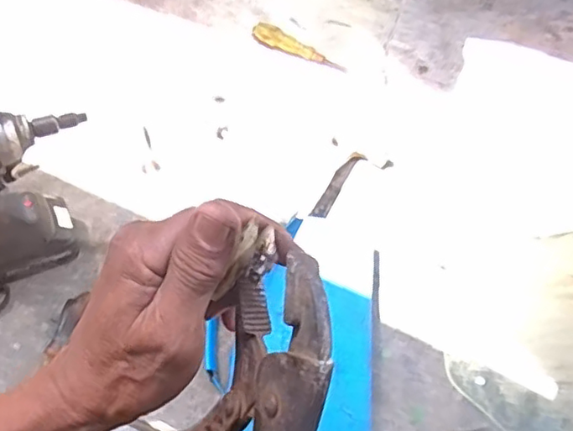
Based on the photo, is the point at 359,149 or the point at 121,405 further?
the point at 359,149

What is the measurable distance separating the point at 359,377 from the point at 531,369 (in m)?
0.222

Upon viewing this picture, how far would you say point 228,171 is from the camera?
0.796 metres

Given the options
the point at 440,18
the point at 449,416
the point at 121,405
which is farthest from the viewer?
the point at 440,18

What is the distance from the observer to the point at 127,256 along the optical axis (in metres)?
0.255

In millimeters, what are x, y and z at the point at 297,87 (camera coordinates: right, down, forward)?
(16, -186, 864)

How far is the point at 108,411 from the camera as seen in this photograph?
0.869 ft

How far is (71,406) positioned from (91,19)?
2.546 ft

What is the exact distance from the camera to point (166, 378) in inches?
10.02

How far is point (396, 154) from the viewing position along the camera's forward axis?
81.6 centimetres

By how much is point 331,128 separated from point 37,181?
1.331 feet

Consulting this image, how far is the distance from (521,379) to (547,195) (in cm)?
24.4

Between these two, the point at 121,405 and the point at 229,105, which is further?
the point at 229,105

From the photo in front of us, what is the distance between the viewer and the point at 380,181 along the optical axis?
79.7cm

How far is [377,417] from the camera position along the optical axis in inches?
25.87

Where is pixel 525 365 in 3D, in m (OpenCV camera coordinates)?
(0.275, 0.173, 0.697)

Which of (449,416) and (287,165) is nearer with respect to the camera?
(449,416)

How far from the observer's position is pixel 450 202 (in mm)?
783

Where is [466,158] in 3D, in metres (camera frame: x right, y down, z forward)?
(0.245, -0.078, 0.819)

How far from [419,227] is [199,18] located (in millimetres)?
476

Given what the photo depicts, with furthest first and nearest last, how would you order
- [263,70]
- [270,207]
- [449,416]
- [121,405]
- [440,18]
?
[440,18] > [263,70] > [270,207] > [449,416] > [121,405]

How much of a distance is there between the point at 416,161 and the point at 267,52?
27.9cm

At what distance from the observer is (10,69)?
0.876 metres
